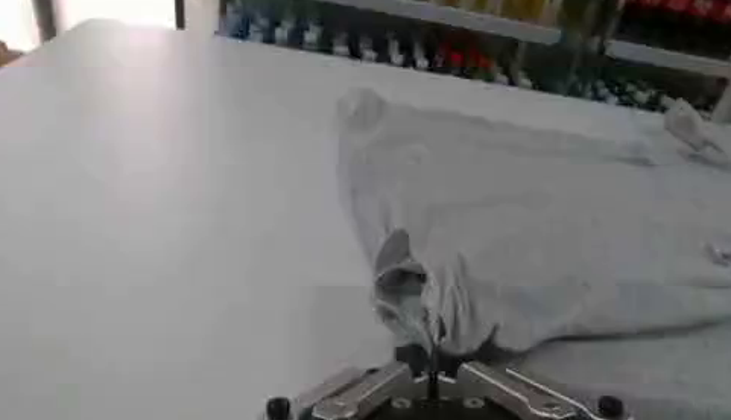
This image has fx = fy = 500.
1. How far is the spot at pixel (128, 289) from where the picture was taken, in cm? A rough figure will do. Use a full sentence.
Measured from the camera, the spot at pixel (128, 289) is 24 cm away.
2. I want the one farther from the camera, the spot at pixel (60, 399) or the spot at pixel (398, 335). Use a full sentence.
Of the spot at pixel (60, 399) and the spot at pixel (398, 335), the one farther from the camera is the spot at pixel (398, 335).
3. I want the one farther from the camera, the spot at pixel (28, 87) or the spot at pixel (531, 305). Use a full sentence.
Comparing the spot at pixel (531, 305) and the spot at pixel (28, 87), the more distant object is the spot at pixel (28, 87).
